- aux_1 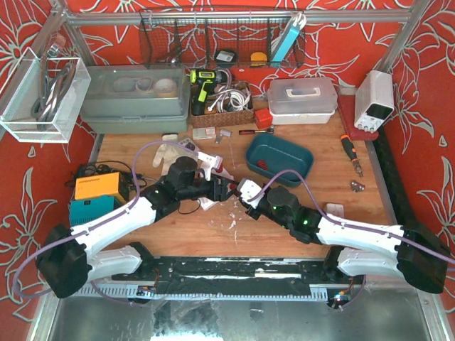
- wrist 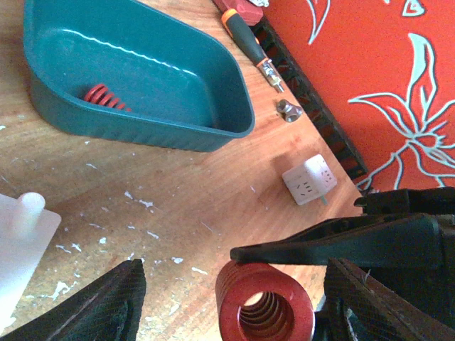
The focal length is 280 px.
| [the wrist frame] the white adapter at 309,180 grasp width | 7 cm |
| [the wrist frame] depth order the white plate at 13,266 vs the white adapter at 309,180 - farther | the white adapter |
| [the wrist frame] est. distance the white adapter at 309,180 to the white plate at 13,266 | 36 cm |
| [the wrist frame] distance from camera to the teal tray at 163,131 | 28 cm |
